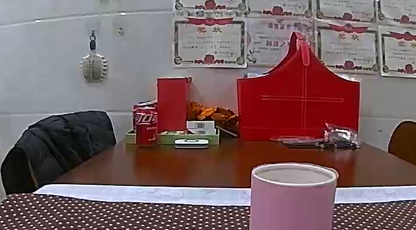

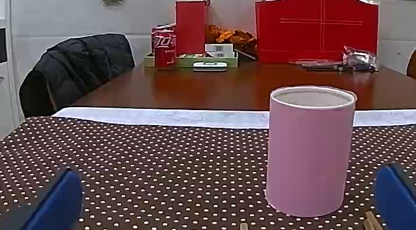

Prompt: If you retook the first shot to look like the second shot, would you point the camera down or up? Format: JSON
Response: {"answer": "down"}

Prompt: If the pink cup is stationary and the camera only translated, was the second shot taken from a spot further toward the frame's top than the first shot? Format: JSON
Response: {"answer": "no"}

